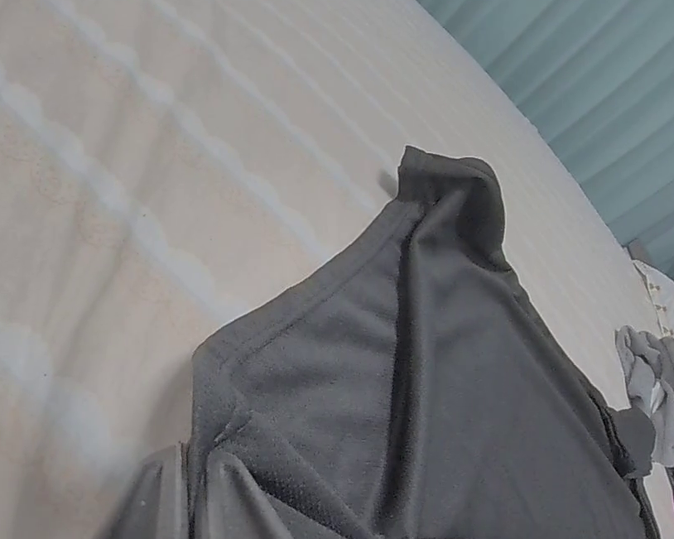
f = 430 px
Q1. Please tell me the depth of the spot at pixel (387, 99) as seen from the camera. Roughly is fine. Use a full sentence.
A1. From the viewpoint of this photo, the spot at pixel (387, 99) is 44 centimeters away.

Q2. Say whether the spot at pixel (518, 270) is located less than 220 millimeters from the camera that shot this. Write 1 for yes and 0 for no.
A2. 0

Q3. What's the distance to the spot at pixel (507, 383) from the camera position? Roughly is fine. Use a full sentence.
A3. From where the picture was taken, the spot at pixel (507, 383) is about 30 centimeters away.

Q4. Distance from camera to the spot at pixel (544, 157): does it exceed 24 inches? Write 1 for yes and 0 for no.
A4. 1

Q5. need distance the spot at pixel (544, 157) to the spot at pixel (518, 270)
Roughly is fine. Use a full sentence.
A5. The Euclidean distance from the spot at pixel (544, 157) to the spot at pixel (518, 270) measures 72 centimeters.

